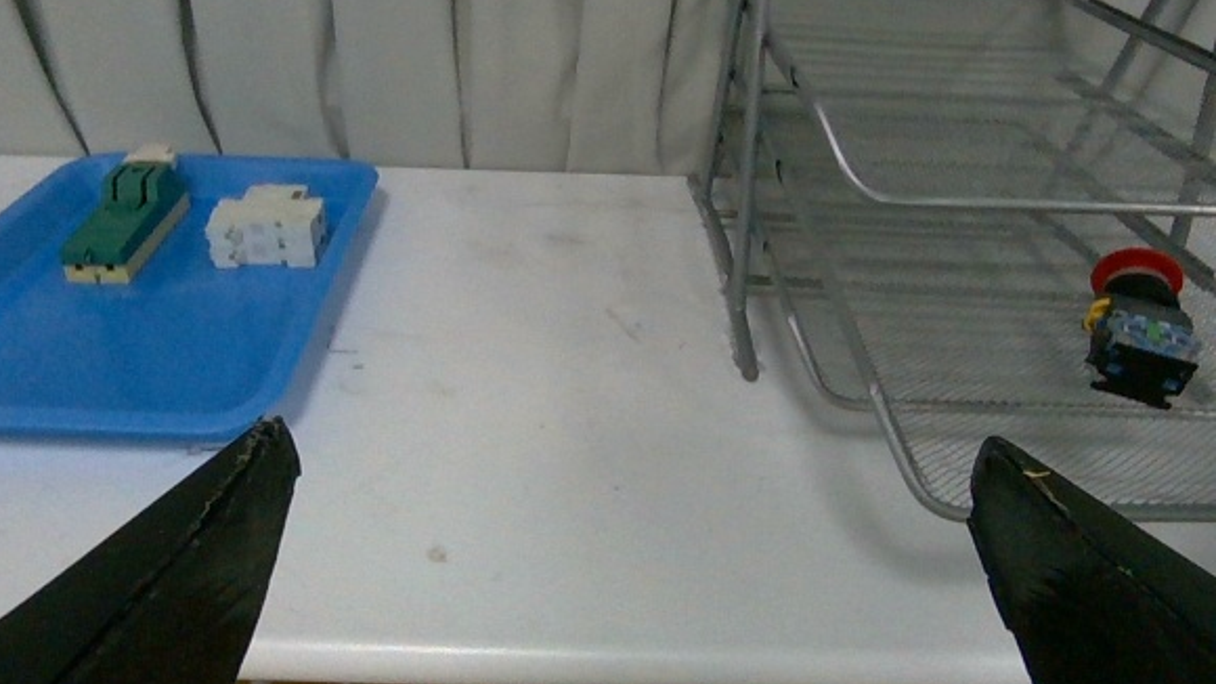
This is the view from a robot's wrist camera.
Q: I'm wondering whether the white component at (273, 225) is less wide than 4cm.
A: Nope.
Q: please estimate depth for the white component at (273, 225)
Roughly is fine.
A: 62cm.
